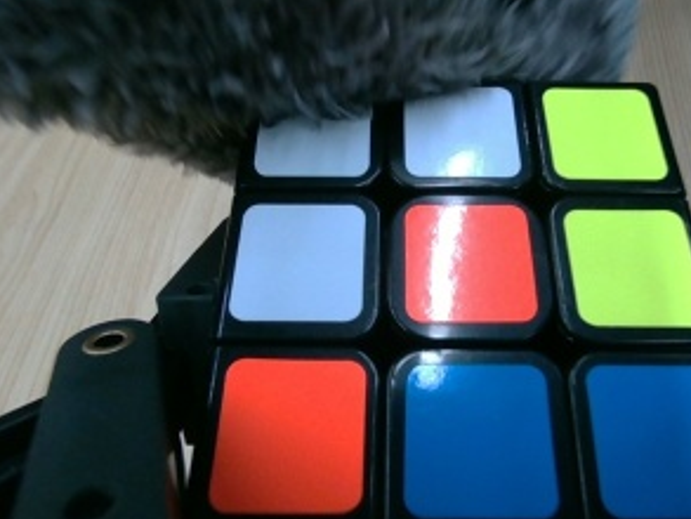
camera-to-spot at [265, 362] distance	7 cm.
camera proximity the spot at [159, 204] vs the cube at [472, 312]	The cube at [472, 312].
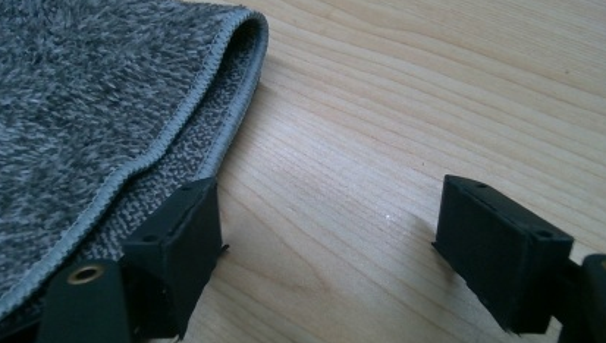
camera-to-spot at [217, 57] distance	12 cm.
